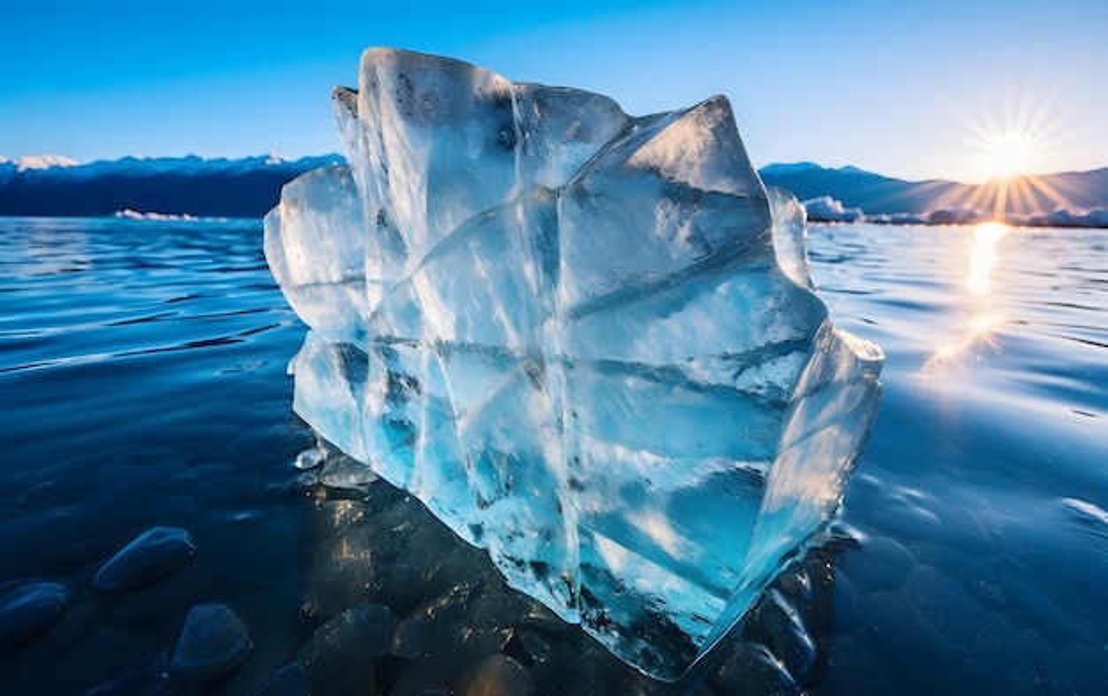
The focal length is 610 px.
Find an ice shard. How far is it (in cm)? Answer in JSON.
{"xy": [574, 346], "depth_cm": 56.0}
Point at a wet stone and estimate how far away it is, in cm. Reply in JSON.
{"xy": [146, 560], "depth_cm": 65.8}
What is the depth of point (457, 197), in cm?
63.9
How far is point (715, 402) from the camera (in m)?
0.496
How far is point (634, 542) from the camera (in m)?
0.560
